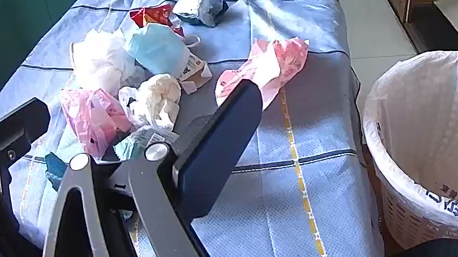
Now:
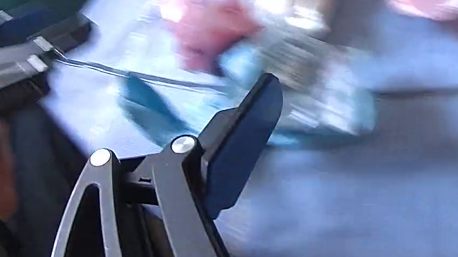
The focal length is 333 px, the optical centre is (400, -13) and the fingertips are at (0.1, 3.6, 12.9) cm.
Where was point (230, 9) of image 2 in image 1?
[113, 112]
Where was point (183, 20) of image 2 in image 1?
[80, 118]
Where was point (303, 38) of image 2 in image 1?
[164, 133]
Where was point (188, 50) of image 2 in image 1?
[86, 140]
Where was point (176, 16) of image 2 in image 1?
[75, 115]
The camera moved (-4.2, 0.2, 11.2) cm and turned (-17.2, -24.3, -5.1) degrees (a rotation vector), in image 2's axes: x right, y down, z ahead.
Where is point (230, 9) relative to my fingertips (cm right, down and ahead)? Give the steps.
Same point in image 1: (113, 112)
Lens distortion: too large to triangulate
Depth ≈ 21.8 cm
Right of the camera ≈ -12.3 cm
Down from the camera ≈ 1.6 cm
Offset = (right, down, depth) − fingertips = (-12.3, 1.6, 21.8) − (0.1, 3.6, 12.9) = (-12.4, -2.0, 8.9) cm
Between the fingers? no
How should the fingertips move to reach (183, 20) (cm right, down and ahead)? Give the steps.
Same point in image 1: (80, 118)
Lens distortion: too large to triangulate
Depth ≈ 19.1 cm
Right of the camera ≈ -14.8 cm
Down from the camera ≈ 2.3 cm
Offset = (right, down, depth) − fingertips = (-14.8, 2.3, 19.1) − (0.1, 3.6, 12.9) = (-14.9, -1.3, 6.2) cm
Between the fingers? no
